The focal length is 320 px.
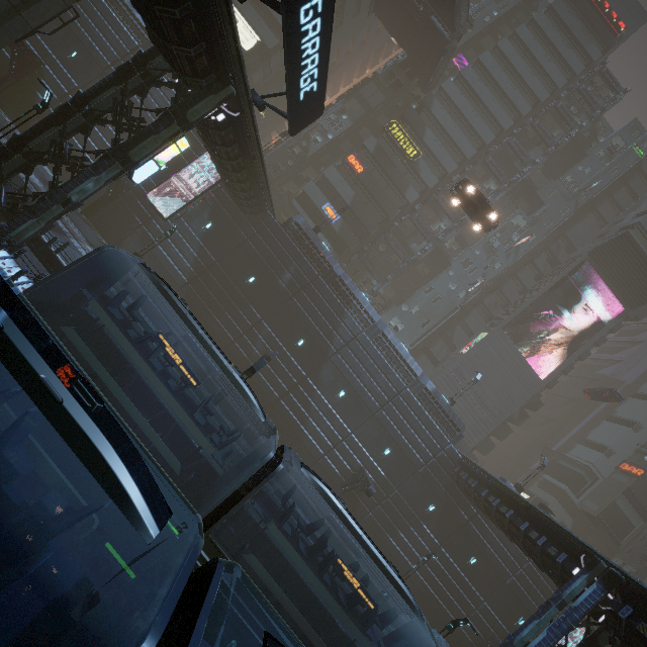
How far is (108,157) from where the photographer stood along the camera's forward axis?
1314 centimetres

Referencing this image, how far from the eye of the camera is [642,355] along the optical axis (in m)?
60.3

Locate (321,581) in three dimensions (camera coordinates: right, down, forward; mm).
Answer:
(-46, 7897, 9891)

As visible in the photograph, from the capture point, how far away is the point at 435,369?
41531mm

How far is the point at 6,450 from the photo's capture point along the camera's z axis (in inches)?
171

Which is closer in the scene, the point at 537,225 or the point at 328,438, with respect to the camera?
the point at 328,438

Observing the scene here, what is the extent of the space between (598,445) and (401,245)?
148 feet

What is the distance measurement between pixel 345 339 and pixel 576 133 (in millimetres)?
44283

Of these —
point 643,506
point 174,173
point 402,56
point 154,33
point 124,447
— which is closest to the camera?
point 124,447

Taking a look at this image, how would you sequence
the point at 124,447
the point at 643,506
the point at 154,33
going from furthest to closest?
1. the point at 643,506
2. the point at 154,33
3. the point at 124,447

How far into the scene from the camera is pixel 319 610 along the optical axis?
38.2 feet

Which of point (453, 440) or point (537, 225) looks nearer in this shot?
point (453, 440)

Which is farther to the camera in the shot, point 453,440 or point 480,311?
point 480,311

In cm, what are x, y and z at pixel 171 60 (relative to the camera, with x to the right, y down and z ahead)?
(-573, -992, 1219)

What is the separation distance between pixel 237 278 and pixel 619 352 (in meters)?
78.6

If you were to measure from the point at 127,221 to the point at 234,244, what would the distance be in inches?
338

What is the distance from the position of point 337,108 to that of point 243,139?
1122 inches

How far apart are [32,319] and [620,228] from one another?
56.0 m

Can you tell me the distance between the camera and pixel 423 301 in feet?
133

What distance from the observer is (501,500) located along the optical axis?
21438mm

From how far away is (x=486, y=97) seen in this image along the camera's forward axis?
39031mm

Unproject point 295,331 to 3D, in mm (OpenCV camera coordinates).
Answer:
(-2319, 632, 26984)

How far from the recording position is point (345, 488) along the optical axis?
2577cm
